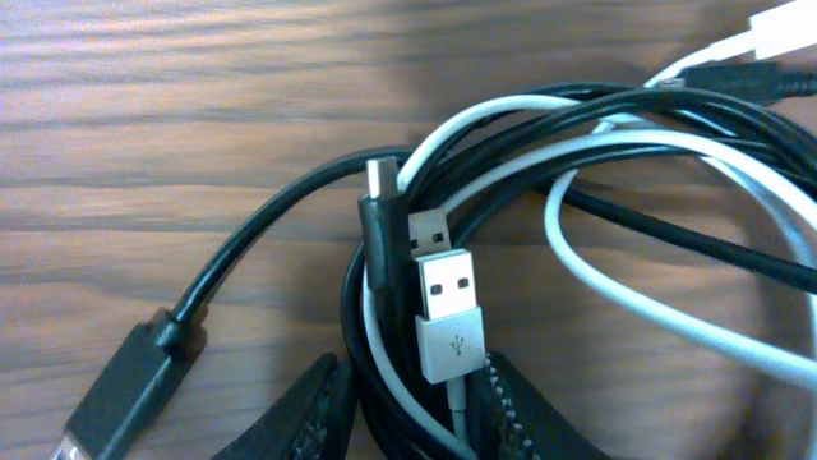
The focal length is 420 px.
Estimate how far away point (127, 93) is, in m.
0.111
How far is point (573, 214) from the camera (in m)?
0.104
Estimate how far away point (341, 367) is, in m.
0.092
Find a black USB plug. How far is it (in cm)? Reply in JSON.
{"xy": [137, 382], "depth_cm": 9.2}
